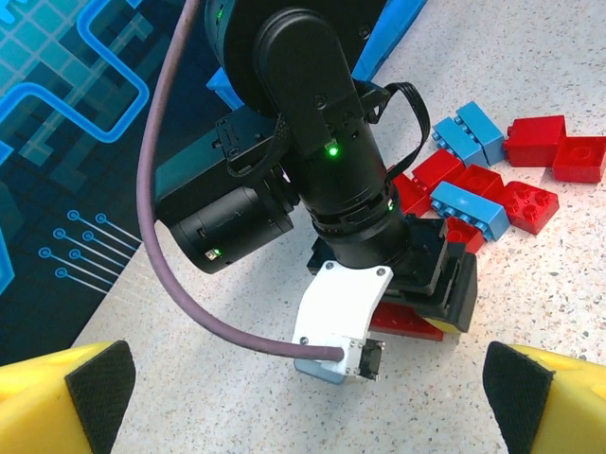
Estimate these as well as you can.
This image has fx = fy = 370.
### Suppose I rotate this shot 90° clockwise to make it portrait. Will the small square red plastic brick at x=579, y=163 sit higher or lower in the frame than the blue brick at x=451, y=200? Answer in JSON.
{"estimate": "lower"}

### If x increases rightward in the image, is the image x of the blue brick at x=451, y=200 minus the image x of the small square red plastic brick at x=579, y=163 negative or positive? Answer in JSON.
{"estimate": "negative"}

